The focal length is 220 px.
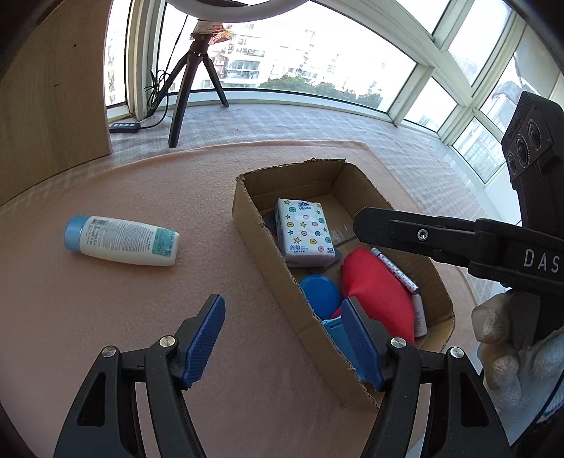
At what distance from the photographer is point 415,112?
796 mm

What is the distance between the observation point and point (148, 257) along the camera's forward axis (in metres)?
0.178

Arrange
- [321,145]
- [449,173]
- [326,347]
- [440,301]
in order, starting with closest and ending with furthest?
[326,347], [440,301], [321,145], [449,173]

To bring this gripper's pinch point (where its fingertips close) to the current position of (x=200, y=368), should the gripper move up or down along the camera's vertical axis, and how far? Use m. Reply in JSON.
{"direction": "down", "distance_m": 0.017}

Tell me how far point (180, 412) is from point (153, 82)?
43.7 cm

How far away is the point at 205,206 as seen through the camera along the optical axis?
0.250 meters

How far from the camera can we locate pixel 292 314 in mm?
189

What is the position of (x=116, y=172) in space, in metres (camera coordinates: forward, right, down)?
(0.236, -0.243, -0.098)

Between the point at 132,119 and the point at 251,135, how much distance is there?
0.256 meters

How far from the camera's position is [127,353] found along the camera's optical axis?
6.2cm

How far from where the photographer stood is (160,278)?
18.9cm

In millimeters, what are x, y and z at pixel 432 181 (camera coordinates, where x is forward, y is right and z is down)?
(540, 464, -182)

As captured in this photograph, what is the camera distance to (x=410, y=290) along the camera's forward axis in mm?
214

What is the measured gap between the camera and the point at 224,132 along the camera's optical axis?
0.351 metres

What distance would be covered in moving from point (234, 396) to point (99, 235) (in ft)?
0.663

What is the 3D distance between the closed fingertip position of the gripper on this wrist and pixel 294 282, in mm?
30

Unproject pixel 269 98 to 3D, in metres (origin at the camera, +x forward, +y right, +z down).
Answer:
(0.466, -0.035, -0.360)

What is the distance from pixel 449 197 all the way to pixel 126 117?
2.903 ft

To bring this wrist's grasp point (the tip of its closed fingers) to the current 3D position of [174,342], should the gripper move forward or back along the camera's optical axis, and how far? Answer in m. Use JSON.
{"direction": "back", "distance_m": 0.061}

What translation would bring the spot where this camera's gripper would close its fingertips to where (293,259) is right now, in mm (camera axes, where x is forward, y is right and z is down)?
(80, 10, -16)

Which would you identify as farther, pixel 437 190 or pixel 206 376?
pixel 437 190

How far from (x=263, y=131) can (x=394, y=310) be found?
375 mm

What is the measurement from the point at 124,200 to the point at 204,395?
24.0 cm

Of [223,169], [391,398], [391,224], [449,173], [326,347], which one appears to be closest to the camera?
[391,398]

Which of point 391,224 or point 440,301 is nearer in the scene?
point 391,224

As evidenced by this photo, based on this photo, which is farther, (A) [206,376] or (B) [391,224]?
(A) [206,376]

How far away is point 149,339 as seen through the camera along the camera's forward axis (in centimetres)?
15.5
